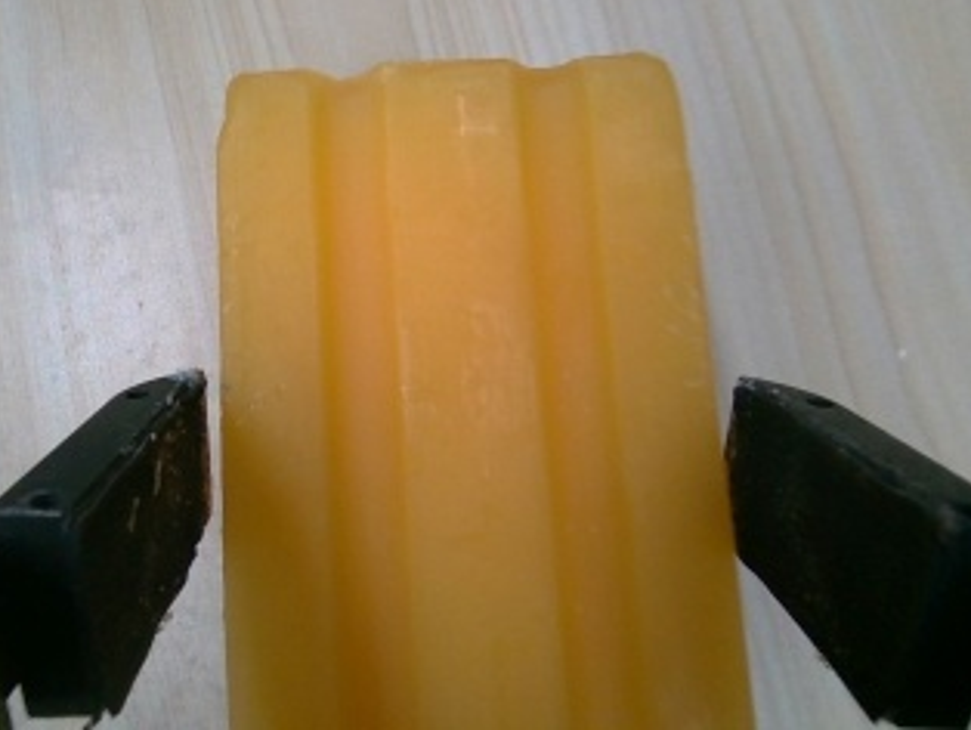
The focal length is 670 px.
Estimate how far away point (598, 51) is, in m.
0.193
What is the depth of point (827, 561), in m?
0.075
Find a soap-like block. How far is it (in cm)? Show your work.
Location: (483, 564)
Edge pixels: (223, 406), (711, 390)
Size in pixels = sqrt((711 - 223)^2 + (406 - 390)^2) = 488 px
Physical size: about 7.1 cm
Depth = focal length * physical size / size in pixels = 670 * 7.1 / 488 = 9.7 cm
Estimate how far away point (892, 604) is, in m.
0.066
